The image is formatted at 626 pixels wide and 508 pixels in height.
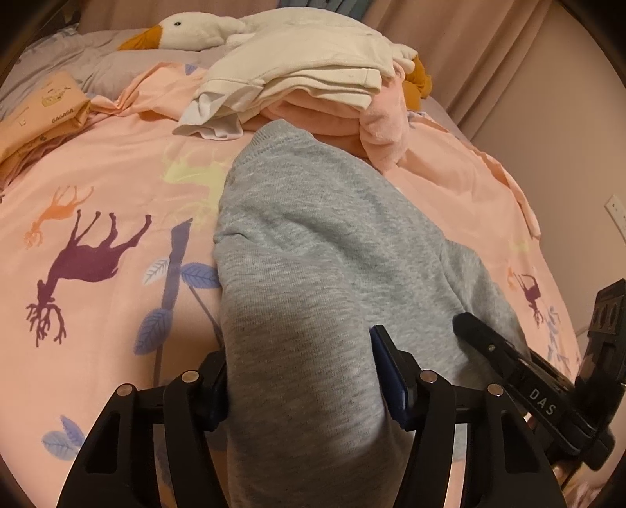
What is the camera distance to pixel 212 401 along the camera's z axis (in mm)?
67

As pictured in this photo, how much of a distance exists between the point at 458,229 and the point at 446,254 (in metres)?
0.18

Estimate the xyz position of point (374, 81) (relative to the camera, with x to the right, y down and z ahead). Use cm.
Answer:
(6.5, -19.6, 19.1)

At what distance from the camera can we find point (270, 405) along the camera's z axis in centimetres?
7.3

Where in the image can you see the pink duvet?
[98,164]

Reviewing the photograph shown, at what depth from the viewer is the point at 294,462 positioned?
2.54 inches

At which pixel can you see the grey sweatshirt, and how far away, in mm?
(332, 254), 128 mm

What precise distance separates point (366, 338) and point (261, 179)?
10.3 centimetres

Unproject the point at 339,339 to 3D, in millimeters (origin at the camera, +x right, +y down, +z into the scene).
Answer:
(11, 27, 90)

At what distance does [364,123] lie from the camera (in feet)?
0.76

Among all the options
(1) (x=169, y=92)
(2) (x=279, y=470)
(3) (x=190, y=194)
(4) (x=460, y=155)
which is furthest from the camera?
(4) (x=460, y=155)

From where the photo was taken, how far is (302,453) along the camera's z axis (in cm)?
6.6

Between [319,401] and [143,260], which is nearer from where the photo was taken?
[319,401]

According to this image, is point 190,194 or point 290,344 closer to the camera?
point 290,344

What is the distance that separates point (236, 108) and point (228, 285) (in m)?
0.23

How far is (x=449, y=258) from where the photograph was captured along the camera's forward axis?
0.18 m

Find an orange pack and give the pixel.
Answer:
(43, 113)

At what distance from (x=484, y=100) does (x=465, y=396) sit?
5.168 feet

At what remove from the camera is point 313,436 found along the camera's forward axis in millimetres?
69

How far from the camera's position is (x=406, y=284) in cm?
14.7
